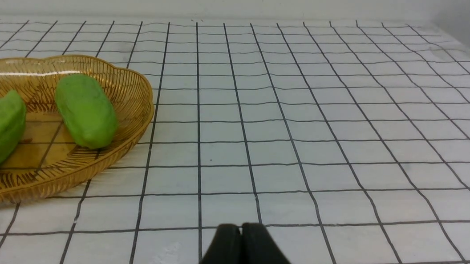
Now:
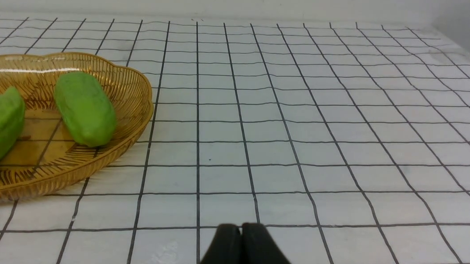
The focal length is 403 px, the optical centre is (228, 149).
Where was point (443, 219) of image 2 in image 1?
[446, 216]
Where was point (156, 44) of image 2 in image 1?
[156, 45]
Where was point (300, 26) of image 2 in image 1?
[300, 25]
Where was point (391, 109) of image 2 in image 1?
[392, 107]
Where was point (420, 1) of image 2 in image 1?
out of view
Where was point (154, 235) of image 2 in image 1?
[156, 236]
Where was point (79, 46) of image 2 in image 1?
[79, 48]
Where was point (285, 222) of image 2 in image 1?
[287, 222]
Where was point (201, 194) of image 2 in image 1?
[203, 194]
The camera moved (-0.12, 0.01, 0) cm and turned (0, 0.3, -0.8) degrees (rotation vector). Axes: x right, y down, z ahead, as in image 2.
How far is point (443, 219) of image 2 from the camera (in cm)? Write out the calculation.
In image 1: (446, 216)
Lens distortion: small
Corrected for the turn = (446, 216) rotated by (0, -0.3, 0.8) degrees = (442, 219)
Shift in x = 442 - 443 = -1 px, too small to triangulate
Estimated depth ≈ 34.2 cm
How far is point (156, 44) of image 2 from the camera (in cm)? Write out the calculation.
In image 1: (156, 45)
Lens distortion: small
Corrected for the turn = (156, 45) rotated by (0, -0.3, 0.8) degrees = (155, 44)
Shift in x = 155 - 156 = -1 px, too small to triangulate
Estimated depth ≈ 63.0 cm
